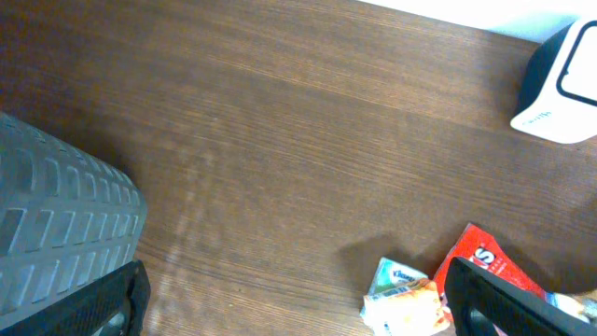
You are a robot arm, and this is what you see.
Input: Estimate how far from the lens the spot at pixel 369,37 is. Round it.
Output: 43 centimeters.
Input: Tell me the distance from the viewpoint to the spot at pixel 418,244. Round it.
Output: 38 centimeters.
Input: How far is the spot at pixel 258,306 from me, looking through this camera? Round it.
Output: 36 centimeters.
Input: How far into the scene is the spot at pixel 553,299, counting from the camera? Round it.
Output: 35 centimeters.
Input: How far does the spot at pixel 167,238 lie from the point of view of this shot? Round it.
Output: 38 centimeters.
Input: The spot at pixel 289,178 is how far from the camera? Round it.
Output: 39 centimeters.
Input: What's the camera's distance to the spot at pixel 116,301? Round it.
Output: 8 centimeters.
